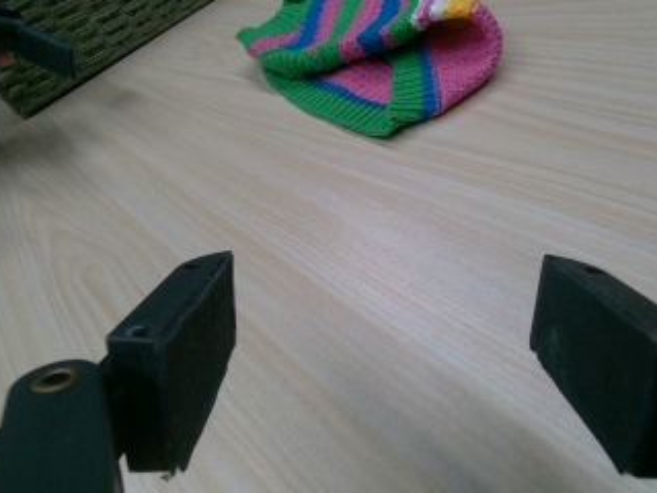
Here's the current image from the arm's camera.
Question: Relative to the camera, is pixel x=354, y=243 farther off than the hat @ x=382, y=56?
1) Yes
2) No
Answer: 2

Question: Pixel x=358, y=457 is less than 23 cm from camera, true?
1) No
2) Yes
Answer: 2

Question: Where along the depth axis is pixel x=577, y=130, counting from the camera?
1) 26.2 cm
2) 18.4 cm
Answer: 2

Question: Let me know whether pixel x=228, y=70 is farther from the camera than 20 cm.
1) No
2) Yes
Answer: 2

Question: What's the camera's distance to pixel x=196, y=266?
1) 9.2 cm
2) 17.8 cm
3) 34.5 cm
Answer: 1

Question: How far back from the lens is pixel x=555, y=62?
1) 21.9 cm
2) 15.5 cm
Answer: 1

